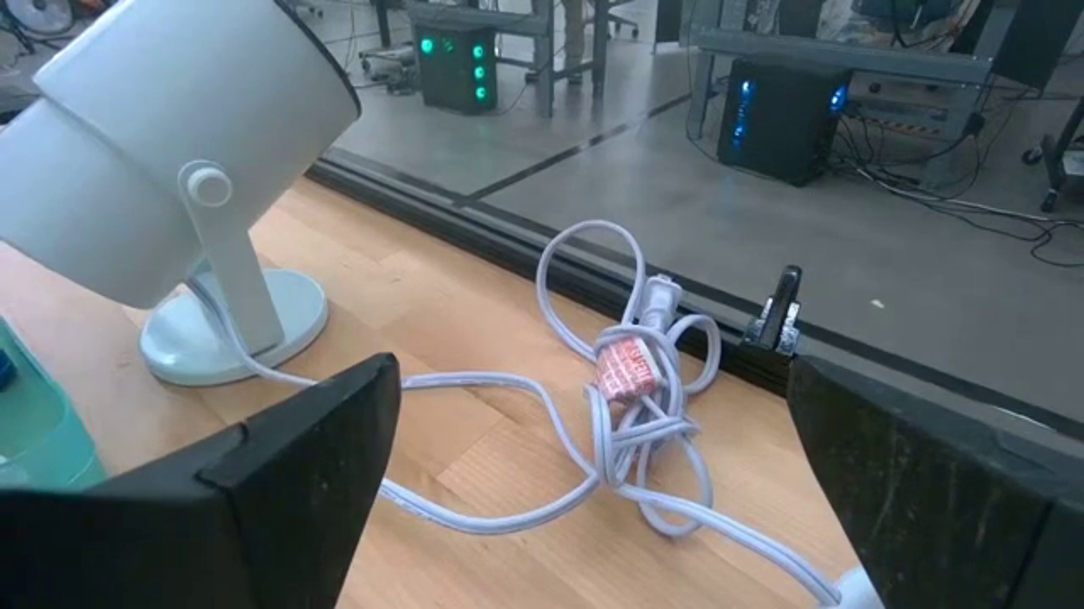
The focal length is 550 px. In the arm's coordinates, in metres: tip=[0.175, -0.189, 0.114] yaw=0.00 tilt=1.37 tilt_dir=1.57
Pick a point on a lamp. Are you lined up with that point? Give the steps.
Lamp: pixel (188, 170)
Spot straight below the gripper: below the picture
Offset right in the picture ~ -0.167 m
Offset up in the picture ~ 0.152 m
Picture right, in the arm's axes = (cos(yaw), sin(yaw)) = (cos(0.00), sin(0.00)) = (1.000, 0.000)
Picture up, in the arm's axes = (-sin(yaw), cos(yaw)) = (0.000, 1.000)
Move = offset right * picture right + offset up * picture up = -0.167 * (1.000, 0.000) + 0.152 * (0.000, 1.000) = (-0.167, 0.152) m
Goal = tip + move = (0.175, -0.189) + (-0.167, 0.152) = (0.008, -0.037) m
Length of the move = sqrt((-0.167)**2 + 0.152**2) = 0.226 m
Lined up (within 0.02 m)? 0.226 >= 0.02, so no
